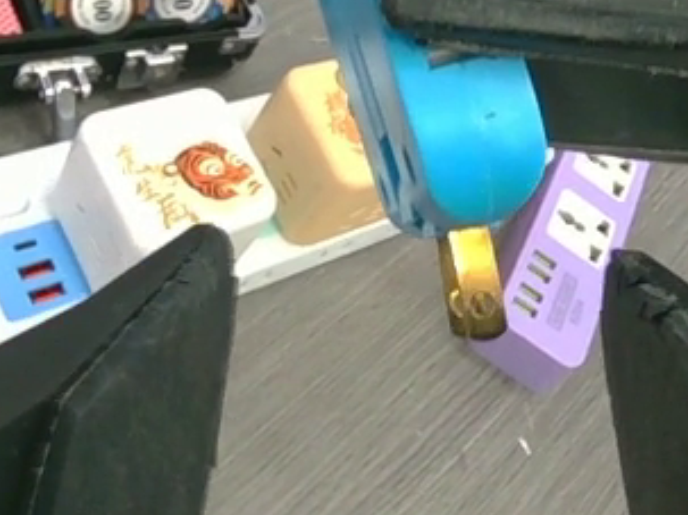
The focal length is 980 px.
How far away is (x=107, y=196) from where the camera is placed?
0.334 metres

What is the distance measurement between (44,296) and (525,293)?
0.212 meters

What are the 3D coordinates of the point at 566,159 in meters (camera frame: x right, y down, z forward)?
(0.118, -0.052, 0.509)

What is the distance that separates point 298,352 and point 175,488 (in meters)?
0.306

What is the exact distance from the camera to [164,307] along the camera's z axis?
0.389 ft

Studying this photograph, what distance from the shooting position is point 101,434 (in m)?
0.098

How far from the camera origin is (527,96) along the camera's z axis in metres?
0.118

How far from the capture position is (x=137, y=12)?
17.36 inches

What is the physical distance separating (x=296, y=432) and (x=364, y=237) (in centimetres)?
9.1

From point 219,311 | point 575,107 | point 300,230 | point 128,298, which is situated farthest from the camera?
point 300,230

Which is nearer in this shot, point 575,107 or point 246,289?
point 575,107

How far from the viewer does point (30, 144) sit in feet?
1.391

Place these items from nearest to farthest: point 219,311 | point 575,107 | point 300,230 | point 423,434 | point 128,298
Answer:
1. point 128,298
2. point 219,311
3. point 575,107
4. point 300,230
5. point 423,434

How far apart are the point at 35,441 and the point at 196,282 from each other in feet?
0.171

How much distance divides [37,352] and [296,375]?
0.329m

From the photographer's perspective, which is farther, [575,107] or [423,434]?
[423,434]

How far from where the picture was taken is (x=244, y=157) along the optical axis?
356mm

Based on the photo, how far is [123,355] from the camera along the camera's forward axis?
10.4cm

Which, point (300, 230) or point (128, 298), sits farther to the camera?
point (300, 230)

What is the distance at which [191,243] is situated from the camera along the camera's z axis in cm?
14.1

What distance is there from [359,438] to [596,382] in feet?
0.445

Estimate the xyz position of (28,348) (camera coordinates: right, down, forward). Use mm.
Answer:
(-31, 9, 103)

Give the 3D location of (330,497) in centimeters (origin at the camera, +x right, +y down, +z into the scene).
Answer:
(-0.4, 9.6, 40.9)
